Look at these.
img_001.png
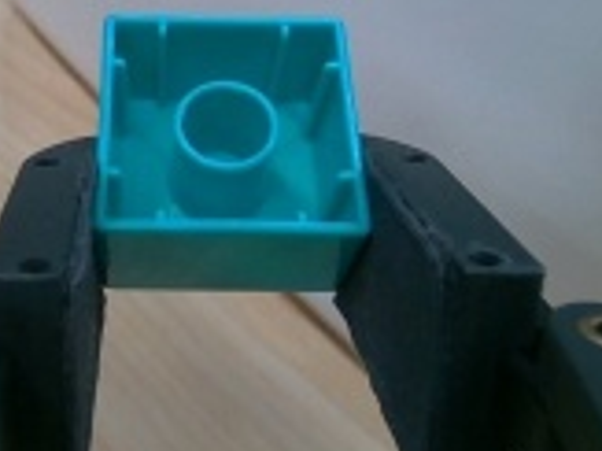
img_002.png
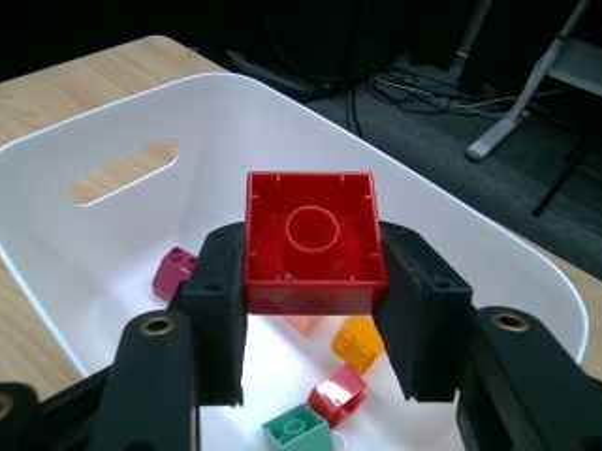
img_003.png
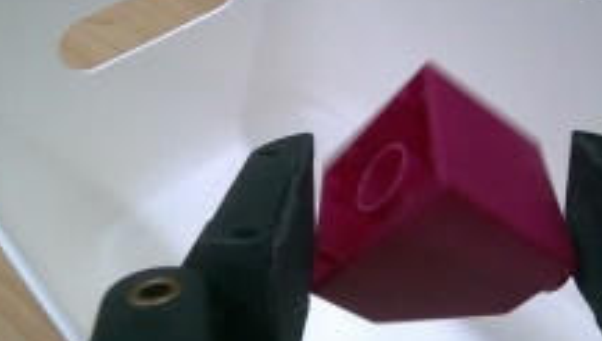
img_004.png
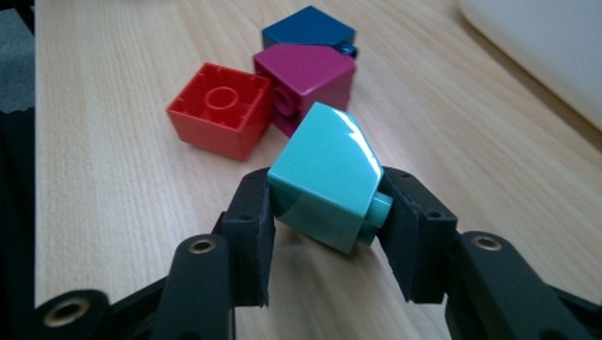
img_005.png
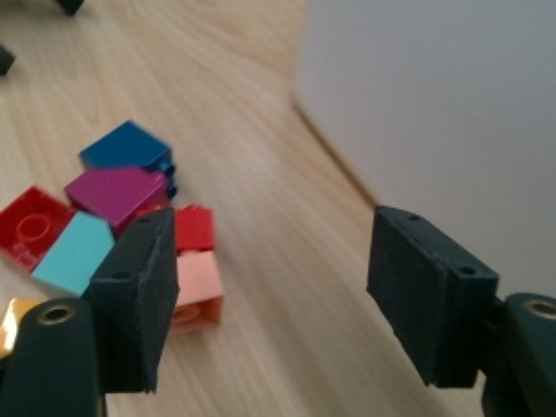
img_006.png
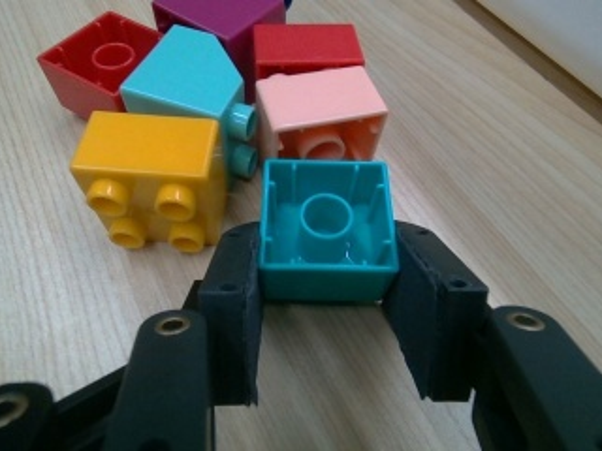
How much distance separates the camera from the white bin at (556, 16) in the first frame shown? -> Roughly 13.7 centimetres
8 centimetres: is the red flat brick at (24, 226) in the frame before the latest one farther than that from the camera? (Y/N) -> Y
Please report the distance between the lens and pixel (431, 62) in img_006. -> Roughly 17.0 centimetres
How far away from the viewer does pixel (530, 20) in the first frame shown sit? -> Roughly 14.0 centimetres
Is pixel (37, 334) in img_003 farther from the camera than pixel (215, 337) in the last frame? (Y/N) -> Y
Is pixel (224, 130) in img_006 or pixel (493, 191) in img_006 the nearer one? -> Pixel (224, 130) in img_006
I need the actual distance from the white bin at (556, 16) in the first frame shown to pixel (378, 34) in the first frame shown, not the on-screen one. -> Roughly 3.7 centimetres
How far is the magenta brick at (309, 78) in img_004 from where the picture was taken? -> Roughly 11.7 centimetres
